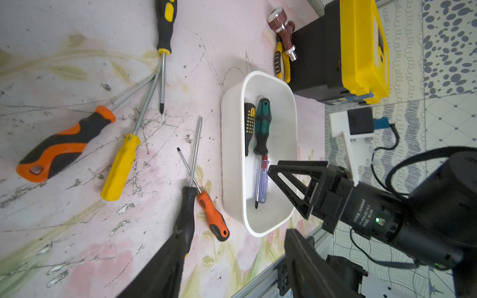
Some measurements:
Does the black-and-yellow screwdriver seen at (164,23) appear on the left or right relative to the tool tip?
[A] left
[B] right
A
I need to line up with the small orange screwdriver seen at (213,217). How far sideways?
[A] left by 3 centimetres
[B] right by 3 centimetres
A
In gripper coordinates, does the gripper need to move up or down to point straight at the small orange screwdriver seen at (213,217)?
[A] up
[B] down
B
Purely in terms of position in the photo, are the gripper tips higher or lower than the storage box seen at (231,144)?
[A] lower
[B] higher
A
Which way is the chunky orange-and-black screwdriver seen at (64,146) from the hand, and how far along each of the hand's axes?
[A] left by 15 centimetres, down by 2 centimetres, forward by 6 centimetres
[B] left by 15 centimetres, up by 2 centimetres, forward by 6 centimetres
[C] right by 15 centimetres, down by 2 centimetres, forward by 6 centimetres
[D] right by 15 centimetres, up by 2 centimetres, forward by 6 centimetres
B
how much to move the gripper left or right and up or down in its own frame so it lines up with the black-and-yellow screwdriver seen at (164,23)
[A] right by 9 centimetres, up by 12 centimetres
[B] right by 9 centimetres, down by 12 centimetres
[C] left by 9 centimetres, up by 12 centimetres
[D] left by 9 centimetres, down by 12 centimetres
C
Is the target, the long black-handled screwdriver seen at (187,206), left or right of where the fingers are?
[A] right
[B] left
B
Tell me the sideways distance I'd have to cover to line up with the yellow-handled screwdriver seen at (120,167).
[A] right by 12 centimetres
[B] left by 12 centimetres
B
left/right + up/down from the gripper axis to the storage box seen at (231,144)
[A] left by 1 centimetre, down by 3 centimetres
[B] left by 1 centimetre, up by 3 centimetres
A
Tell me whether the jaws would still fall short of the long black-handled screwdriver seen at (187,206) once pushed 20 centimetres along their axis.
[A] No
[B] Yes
A
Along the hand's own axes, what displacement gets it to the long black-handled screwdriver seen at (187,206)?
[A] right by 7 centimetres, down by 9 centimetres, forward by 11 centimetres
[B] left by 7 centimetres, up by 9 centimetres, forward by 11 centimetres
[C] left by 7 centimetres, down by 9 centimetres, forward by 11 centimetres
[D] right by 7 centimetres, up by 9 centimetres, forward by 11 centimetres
C
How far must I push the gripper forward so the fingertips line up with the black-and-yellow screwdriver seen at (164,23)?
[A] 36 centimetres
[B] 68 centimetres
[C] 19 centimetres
C
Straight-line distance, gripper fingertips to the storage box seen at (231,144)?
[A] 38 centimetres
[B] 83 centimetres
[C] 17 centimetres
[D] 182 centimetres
C
